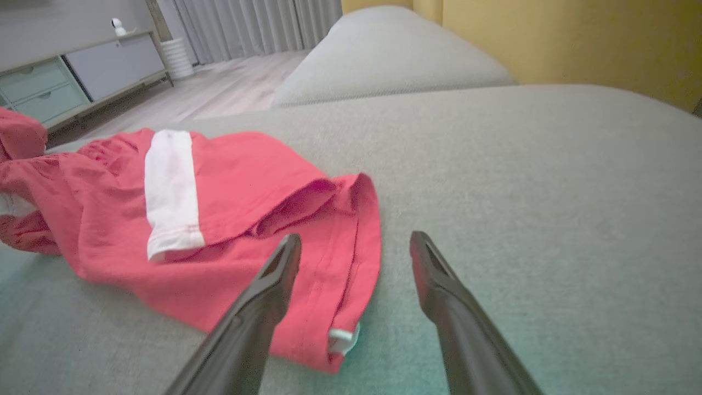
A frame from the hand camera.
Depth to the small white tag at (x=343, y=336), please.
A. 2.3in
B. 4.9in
B.
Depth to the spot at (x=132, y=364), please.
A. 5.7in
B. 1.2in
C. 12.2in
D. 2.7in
A.
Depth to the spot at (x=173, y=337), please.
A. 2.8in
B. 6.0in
B.
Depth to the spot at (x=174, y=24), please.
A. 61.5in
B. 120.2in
B.
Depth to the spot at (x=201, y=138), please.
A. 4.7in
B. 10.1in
B.
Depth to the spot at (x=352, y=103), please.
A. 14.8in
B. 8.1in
A.
